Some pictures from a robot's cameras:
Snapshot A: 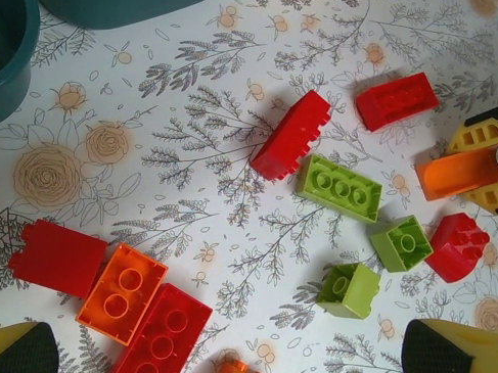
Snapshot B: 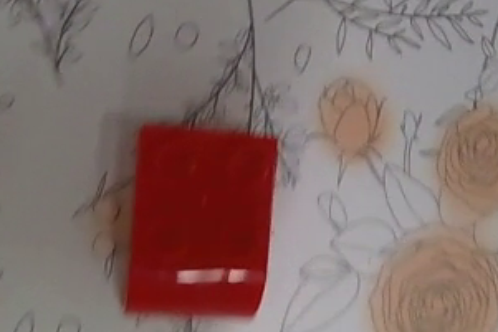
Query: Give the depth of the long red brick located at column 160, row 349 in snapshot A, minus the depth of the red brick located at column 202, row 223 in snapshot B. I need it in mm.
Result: 76mm
